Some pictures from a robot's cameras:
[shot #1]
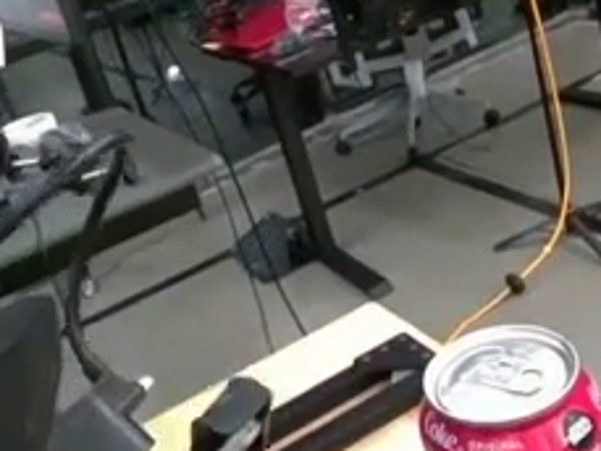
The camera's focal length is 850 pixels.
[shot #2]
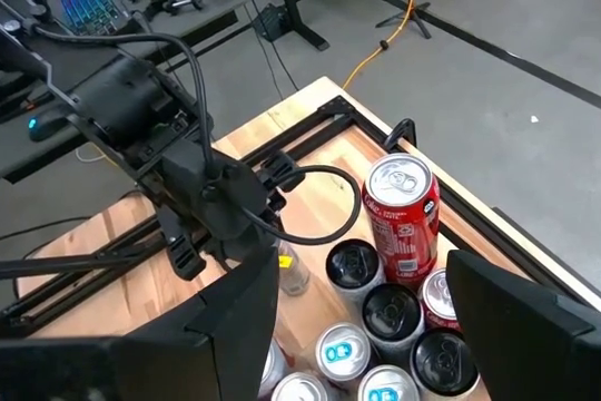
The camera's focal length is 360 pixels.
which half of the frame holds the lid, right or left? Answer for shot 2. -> right
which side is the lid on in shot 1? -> right
